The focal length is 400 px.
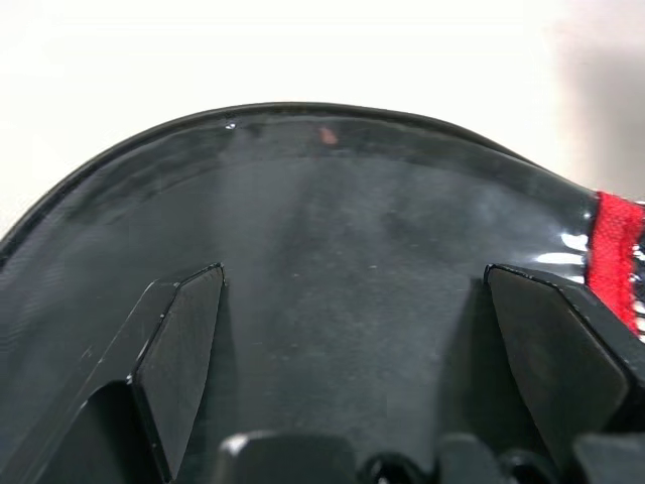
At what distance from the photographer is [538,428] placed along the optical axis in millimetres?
73

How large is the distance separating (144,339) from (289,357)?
43 millimetres

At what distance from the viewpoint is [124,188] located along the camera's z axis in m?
0.116

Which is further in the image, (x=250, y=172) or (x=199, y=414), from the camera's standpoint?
(x=250, y=172)

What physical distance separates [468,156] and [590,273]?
0.048 meters

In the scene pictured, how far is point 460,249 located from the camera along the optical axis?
0.375 feet

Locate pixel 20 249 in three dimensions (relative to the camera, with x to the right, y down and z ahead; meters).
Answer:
(-0.079, 0.002, 0.102)

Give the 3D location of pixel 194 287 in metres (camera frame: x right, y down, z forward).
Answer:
(-0.027, 0.009, 0.083)

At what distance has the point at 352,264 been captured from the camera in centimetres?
11.2

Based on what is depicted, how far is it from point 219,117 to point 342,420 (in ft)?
0.313

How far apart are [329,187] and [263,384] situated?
0.061m

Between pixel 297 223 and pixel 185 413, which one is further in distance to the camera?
pixel 297 223

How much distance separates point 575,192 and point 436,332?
5.8 cm

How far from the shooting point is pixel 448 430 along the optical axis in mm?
87

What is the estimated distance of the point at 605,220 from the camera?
0.107 metres

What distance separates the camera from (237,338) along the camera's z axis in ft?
0.331

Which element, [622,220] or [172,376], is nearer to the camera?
[172,376]

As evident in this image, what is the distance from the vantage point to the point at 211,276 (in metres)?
0.094

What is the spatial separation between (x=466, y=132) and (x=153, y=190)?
0.331 ft

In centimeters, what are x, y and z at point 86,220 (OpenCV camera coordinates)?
(-6.7, -0.7, 11.1)

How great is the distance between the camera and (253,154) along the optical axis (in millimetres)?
125
